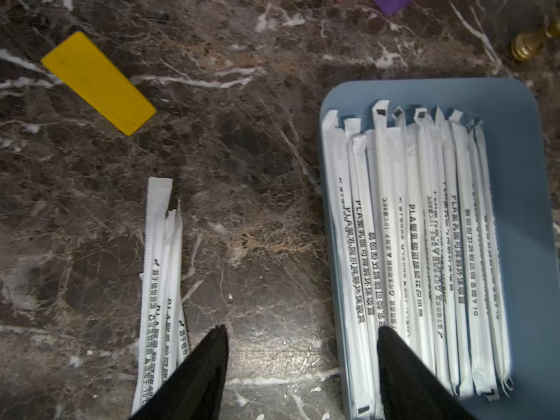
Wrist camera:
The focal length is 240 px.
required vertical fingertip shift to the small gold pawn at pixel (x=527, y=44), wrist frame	115mm up
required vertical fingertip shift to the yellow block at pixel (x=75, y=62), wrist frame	96mm up
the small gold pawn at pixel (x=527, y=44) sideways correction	228mm to the right
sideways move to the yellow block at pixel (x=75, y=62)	139mm to the left
